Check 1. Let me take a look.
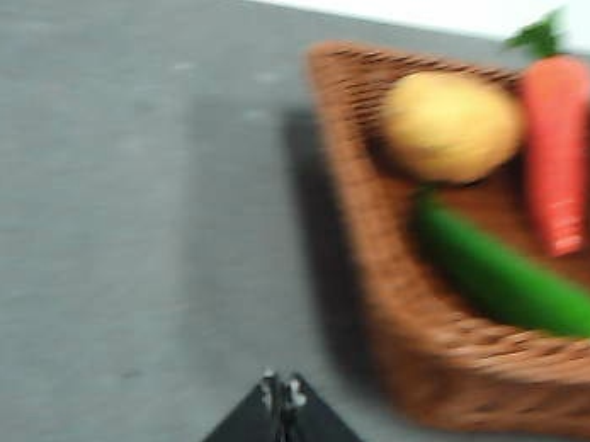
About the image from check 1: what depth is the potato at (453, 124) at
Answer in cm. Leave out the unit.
42
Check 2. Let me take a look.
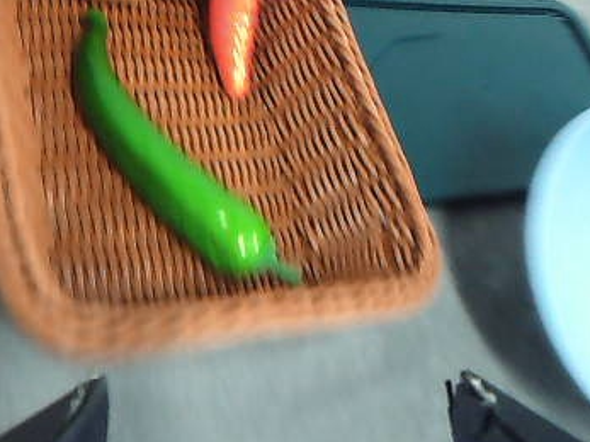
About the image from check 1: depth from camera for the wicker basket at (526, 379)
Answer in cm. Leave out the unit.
25
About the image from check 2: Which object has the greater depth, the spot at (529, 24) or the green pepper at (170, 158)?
spot at (529, 24)
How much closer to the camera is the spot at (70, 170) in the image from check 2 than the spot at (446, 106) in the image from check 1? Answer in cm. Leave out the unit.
6
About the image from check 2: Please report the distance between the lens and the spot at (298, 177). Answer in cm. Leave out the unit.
40
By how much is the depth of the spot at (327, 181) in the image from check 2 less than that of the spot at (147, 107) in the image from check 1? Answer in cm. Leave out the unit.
9
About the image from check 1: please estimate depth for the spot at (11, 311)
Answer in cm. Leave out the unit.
30
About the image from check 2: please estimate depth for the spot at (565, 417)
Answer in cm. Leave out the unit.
42
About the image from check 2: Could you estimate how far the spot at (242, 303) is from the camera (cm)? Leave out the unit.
30
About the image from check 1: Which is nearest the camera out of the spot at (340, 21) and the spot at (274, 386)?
spot at (274, 386)
